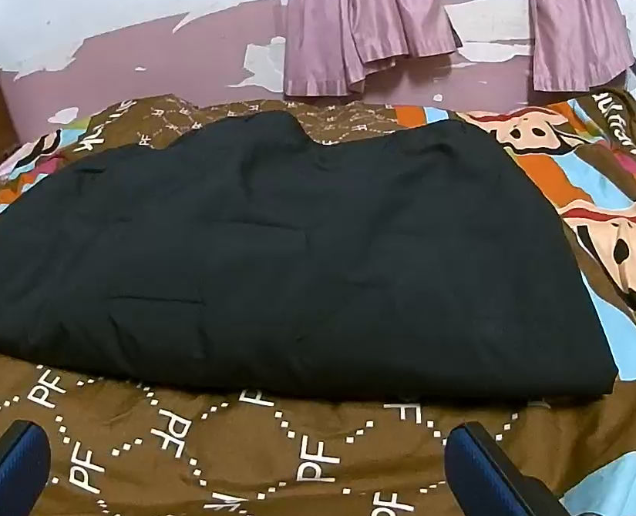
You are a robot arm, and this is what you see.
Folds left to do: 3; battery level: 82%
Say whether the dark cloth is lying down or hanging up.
The dark cloth is lying down on the patterned bedding.
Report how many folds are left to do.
There are 3 folds left to do.
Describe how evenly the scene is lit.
Fairly even indoor lighting
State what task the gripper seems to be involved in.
It seems to be folding or handling a piece of cloth on a bed.
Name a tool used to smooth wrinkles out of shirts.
A clothes iron
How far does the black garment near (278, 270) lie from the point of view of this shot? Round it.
30 cm
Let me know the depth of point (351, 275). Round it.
30 cm
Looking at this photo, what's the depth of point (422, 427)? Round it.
30 cm
